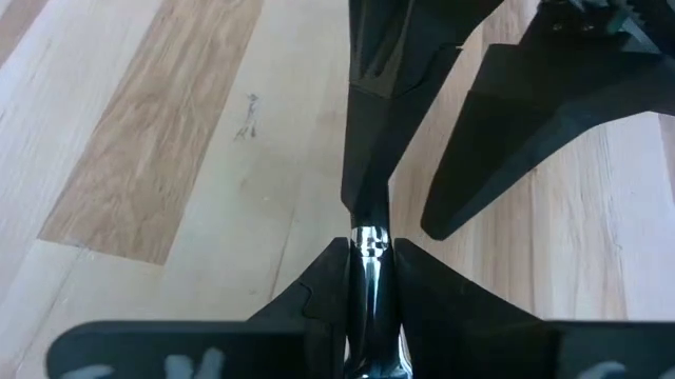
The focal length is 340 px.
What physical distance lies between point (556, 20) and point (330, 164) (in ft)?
0.320

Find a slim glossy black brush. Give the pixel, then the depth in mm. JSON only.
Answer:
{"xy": [367, 253], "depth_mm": 90}

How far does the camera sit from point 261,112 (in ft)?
0.520

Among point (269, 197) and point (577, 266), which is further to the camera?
point (577, 266)

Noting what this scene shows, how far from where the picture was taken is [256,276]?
5.31 inches

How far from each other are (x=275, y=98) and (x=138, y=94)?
0.194ft

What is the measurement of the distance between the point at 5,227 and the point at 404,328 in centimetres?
14.2

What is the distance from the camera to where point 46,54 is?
0.145 meters

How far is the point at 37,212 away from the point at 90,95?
0.170 ft

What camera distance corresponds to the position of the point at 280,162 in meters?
0.153

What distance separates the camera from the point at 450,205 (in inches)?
3.85

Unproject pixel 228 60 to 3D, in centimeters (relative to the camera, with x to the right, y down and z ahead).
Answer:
(-5.3, -6.3, 16.3)

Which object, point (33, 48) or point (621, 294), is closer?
point (33, 48)

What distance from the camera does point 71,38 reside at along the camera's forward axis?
14.9 cm

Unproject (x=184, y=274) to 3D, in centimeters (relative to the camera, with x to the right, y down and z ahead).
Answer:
(-5.9, 3.2, 12.9)

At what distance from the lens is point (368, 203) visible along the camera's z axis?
96 millimetres

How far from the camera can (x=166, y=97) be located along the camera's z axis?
151 millimetres

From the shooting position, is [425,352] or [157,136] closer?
[425,352]
